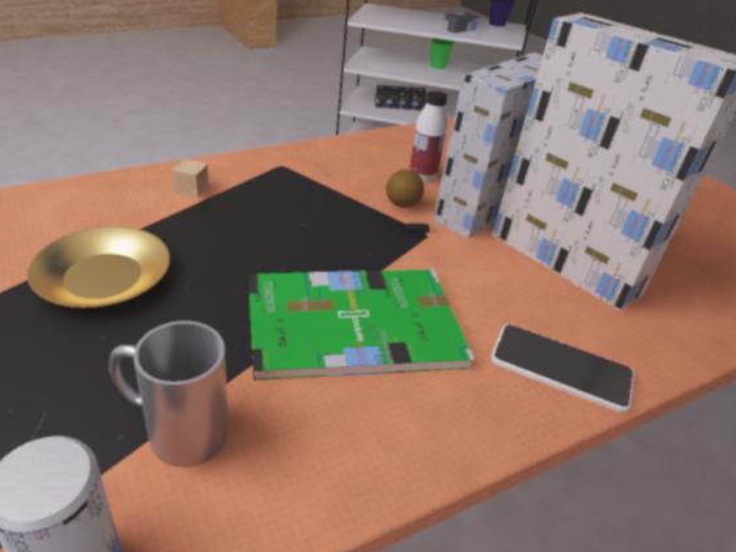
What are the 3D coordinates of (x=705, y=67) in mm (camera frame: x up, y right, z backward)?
(198, 318, -585)

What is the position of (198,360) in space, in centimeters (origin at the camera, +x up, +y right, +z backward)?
(-7.6, -15.3, -51.5)

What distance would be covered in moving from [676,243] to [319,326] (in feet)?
1.845

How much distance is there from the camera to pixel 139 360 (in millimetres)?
460

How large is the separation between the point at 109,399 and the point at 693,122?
63.3 cm

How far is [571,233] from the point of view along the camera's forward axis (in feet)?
2.477

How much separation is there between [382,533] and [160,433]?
0.199 metres

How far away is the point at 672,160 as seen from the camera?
637 mm

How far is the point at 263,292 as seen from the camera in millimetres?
674

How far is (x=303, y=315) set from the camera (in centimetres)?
65.0

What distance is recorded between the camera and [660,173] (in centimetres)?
65.0

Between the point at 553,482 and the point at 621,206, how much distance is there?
814 mm

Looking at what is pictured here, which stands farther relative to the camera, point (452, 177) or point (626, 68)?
point (452, 177)

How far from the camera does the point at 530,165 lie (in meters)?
0.765

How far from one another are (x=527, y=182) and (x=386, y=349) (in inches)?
12.30

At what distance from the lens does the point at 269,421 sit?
549 millimetres

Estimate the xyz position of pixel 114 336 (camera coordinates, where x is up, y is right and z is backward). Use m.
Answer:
(-0.066, -0.273, -0.609)

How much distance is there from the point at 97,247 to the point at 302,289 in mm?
271

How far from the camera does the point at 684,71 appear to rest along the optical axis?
59.9cm
